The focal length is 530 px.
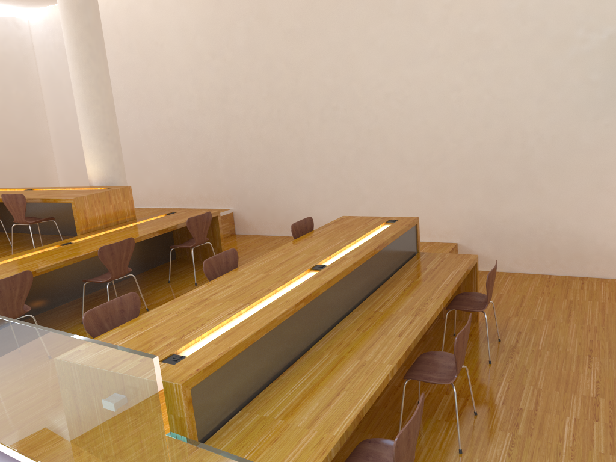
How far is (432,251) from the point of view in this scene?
588 cm

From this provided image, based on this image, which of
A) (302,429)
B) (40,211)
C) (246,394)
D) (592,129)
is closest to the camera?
(302,429)

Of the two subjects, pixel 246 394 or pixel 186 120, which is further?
pixel 186 120

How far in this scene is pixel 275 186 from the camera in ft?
23.5

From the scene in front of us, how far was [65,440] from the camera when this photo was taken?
98.2 inches

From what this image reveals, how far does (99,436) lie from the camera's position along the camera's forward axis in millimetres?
2320

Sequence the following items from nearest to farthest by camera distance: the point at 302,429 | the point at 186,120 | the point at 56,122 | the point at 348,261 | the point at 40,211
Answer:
the point at 302,429
the point at 348,261
the point at 40,211
the point at 186,120
the point at 56,122

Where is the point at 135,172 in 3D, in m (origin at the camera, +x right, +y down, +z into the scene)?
(-2.69, -0.92, 8.33)

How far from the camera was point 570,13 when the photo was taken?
16.8 ft

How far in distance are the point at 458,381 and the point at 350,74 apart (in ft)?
12.8

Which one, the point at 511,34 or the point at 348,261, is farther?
the point at 511,34

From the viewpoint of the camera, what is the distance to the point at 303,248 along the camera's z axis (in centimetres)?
408

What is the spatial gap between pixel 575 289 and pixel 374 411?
2900 millimetres

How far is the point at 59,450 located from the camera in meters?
2.55

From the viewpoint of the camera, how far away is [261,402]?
2.53 meters

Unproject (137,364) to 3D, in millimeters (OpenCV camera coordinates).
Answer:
(-653, 510, 2043)

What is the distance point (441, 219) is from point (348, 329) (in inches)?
129

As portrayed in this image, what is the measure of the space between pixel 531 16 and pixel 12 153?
7.69 m

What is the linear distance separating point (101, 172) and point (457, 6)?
14.3 feet

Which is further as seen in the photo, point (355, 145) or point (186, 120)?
point (186, 120)

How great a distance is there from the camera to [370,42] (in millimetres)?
6095

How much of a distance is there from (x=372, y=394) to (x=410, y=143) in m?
4.14

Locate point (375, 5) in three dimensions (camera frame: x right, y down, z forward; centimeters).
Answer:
(76, -252, 597)
